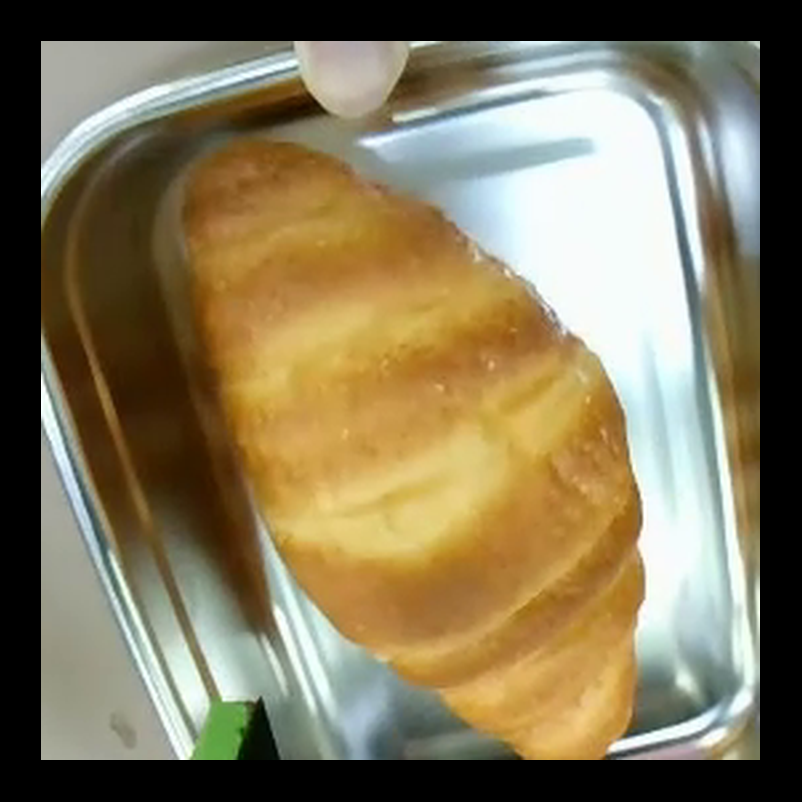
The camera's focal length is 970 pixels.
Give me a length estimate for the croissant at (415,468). I'd put the croissant at (415,468) at 12.2 centimetres.
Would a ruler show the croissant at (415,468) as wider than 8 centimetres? No
